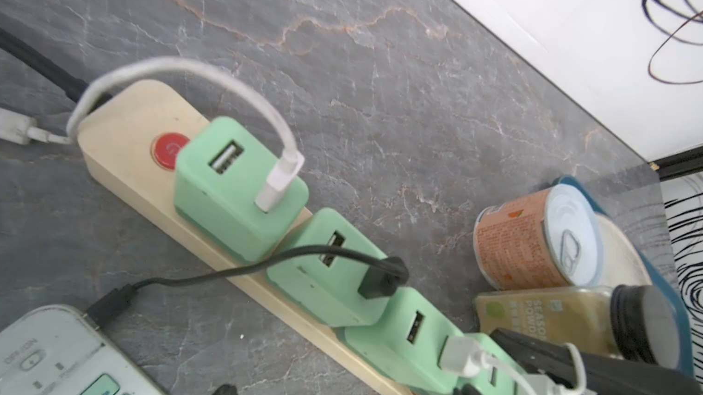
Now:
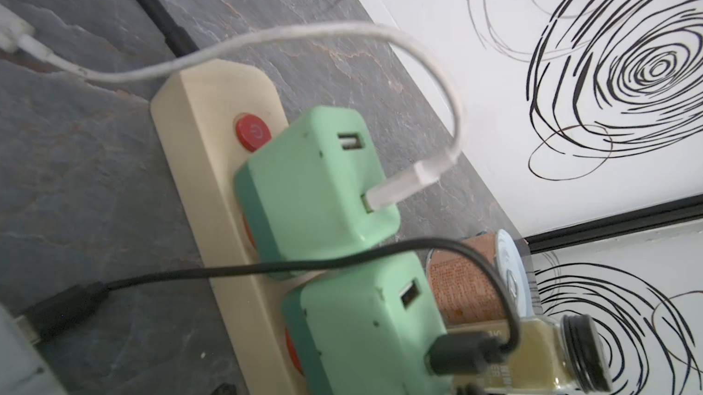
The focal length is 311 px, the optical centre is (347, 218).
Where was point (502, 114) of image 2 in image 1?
[599, 16]
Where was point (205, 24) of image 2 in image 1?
[216, 62]
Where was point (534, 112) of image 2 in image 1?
[649, 0]
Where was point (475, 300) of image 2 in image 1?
[522, 266]
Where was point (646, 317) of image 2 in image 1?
out of view
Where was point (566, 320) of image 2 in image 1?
[616, 290]
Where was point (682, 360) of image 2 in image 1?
out of view
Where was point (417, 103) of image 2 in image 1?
[470, 40]
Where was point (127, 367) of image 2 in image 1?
[190, 348]
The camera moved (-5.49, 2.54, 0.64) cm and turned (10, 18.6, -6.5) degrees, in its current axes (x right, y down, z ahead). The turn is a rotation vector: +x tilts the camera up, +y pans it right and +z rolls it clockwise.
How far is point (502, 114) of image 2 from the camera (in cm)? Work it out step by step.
Match in image 1: (599, 16)
Lens distortion: small, but non-square pixels can throw off triangulation
Depth by eye ≈ 46.5 cm
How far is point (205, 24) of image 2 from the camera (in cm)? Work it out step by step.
Match in image 1: (216, 62)
Lens distortion: small, but non-square pixels can throw off triangulation
Depth by eye ≈ 16.1 cm
